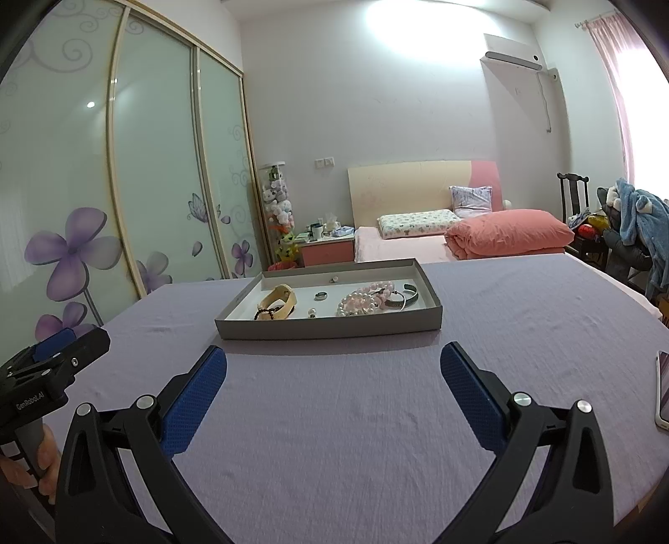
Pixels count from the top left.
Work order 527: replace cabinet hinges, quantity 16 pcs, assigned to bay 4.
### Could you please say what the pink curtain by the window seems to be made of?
Thin fabric

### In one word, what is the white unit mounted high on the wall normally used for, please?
Cooling

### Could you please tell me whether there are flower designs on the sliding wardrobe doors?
Yes, the doors are decorated with purple flowers.

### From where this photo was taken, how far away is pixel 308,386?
The depth is 25.8 centimeters.

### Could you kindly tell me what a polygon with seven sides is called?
A heptagon

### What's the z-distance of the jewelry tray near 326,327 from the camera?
Roughly 33.1 centimeters.

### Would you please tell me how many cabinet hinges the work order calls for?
The work order calls for 16 pcs of cabinet hinges.

